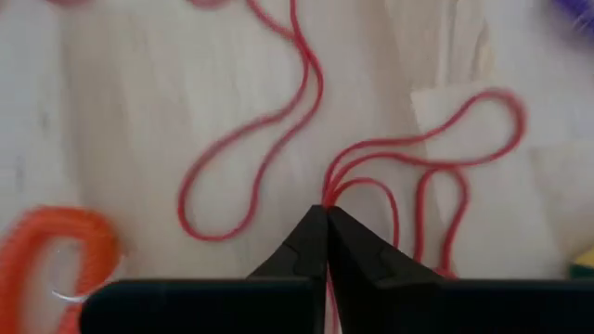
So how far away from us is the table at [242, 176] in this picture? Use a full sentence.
The camera sees the table at [242, 176] at a depth of 12.2cm.
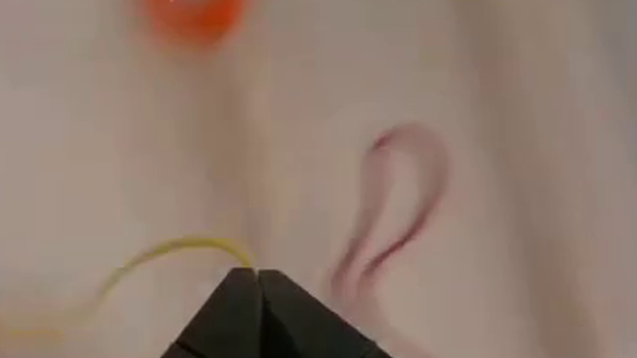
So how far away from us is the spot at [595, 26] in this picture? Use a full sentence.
The camera sees the spot at [595, 26] at a depth of 32.9cm.
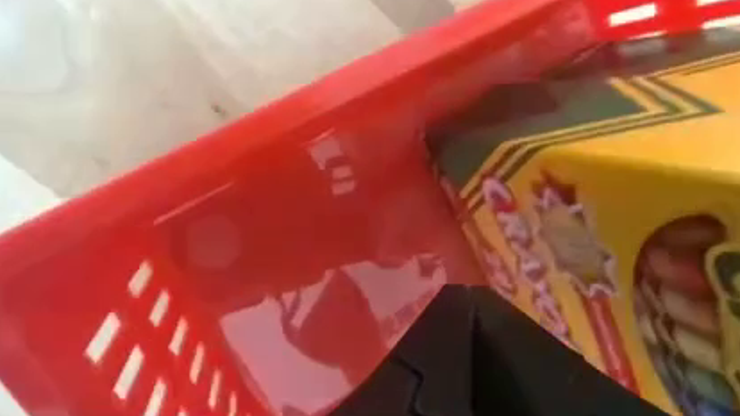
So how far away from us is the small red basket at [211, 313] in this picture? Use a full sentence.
The camera sees the small red basket at [211, 313] at a depth of 13.3cm.
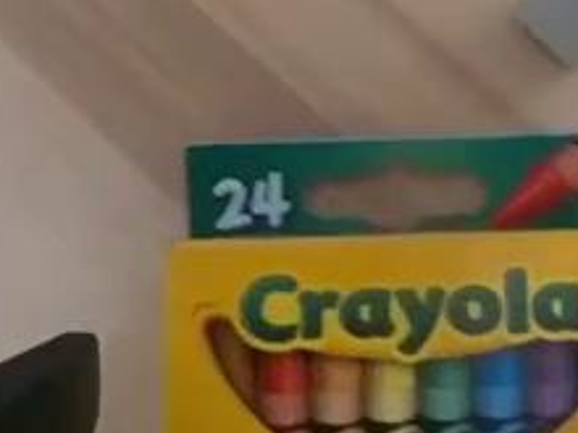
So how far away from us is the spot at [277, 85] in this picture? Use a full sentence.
The camera sees the spot at [277, 85] at a depth of 14.9cm.
